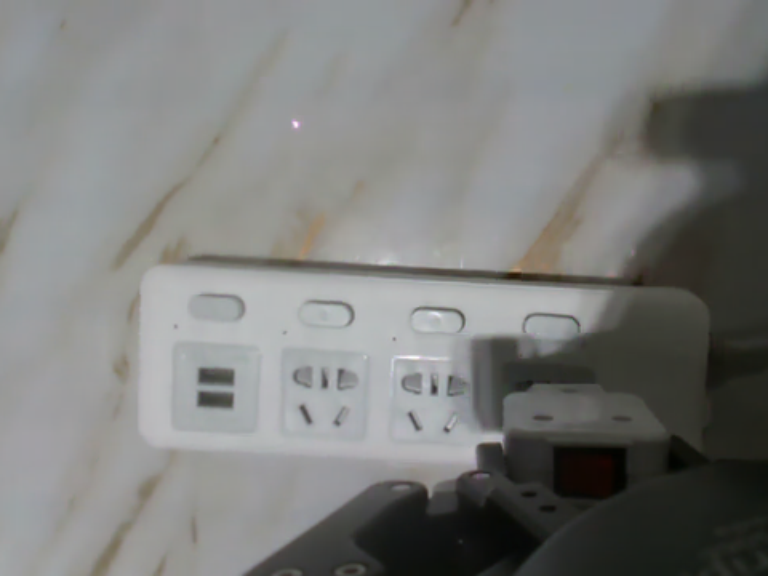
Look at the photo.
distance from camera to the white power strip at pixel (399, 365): 28 cm
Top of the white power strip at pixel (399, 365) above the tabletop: 3 cm
